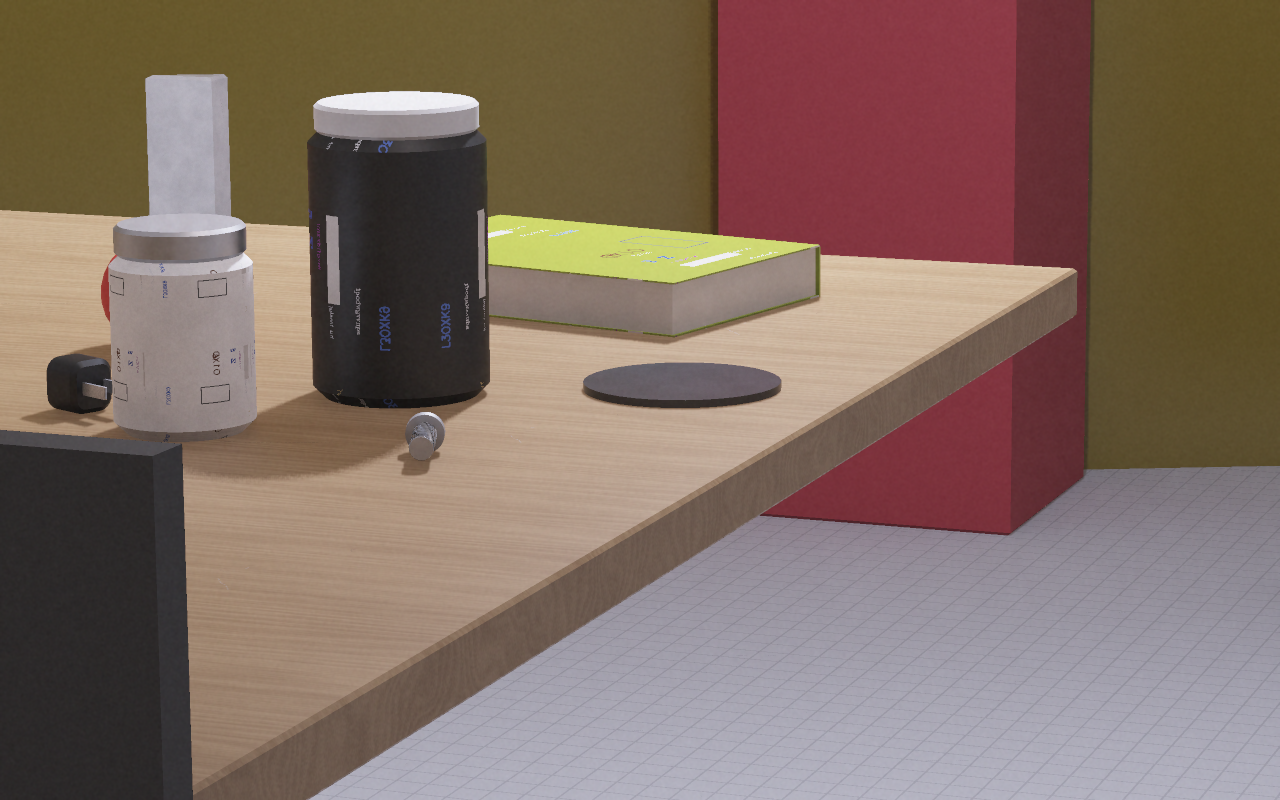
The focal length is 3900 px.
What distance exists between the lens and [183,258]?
1843 mm

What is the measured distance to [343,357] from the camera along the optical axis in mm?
1937

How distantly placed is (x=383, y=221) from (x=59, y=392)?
0.182 m

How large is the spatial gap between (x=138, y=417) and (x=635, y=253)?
44.0 cm

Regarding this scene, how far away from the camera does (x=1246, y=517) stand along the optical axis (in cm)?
464.5

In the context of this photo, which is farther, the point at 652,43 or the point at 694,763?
the point at 652,43

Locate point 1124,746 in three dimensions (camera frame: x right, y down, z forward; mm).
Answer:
(460, 329, 3706)

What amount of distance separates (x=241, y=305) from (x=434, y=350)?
0.114 metres

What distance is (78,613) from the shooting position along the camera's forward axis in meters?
1.266

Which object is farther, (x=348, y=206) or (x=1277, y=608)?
(x=1277, y=608)

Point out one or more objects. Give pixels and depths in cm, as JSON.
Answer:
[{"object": "jar", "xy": [398, 249], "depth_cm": 191.8}]

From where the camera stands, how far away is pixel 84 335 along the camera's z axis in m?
2.145

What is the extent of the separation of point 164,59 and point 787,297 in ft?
8.622

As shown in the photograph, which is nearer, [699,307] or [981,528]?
[699,307]

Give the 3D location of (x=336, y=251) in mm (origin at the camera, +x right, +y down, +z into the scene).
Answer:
(-150, -73, 1928)

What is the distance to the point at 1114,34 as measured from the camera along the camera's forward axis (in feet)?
15.770

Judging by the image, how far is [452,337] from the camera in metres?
1.936

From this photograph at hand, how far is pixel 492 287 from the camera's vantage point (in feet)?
7.188
